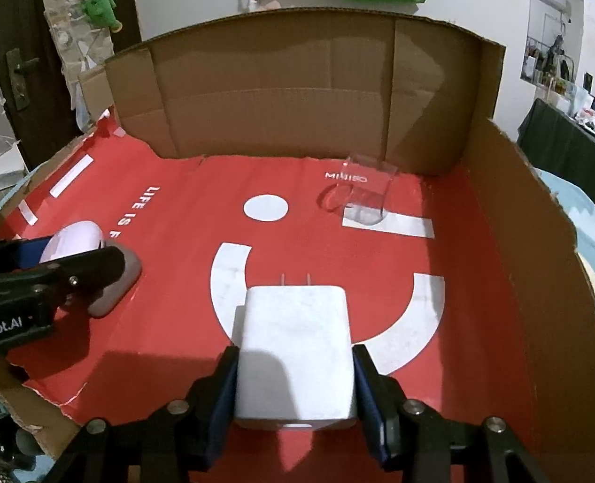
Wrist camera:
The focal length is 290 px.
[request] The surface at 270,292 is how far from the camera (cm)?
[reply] Around 12.1 centimeters.
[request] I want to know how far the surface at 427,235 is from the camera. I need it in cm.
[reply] Maybe 18.4 centimeters.
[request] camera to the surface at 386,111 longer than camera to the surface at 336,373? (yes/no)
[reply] yes
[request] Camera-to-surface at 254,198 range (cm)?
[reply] Somewhere near 21.5 centimeters.
